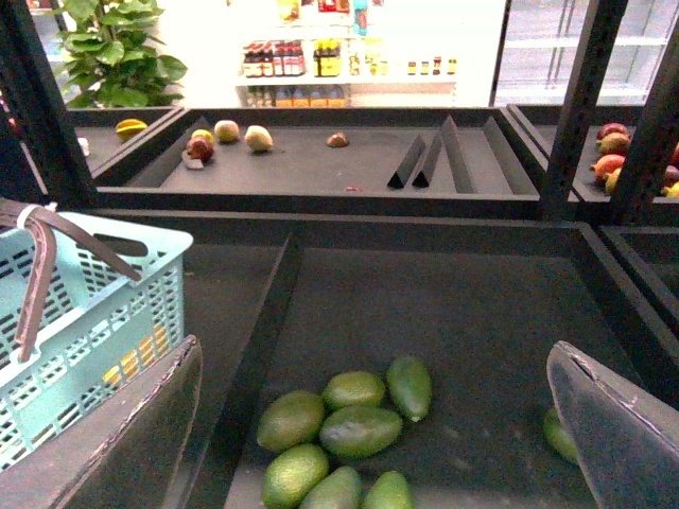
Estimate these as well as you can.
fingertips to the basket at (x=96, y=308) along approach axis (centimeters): 27.1
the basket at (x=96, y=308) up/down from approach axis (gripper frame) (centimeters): 18.9 down
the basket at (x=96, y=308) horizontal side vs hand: left
